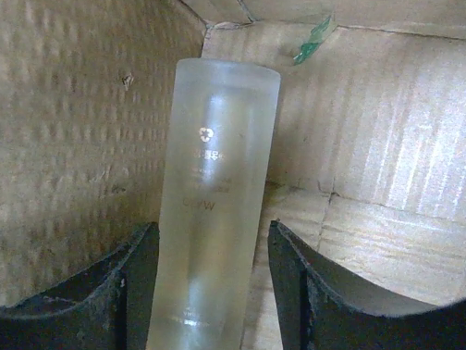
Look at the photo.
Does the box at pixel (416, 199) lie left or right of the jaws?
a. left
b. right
b
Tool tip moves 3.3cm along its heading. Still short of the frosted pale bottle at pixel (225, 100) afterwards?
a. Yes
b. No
b
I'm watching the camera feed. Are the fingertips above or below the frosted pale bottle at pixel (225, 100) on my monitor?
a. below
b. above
a
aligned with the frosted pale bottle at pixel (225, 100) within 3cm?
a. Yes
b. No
b
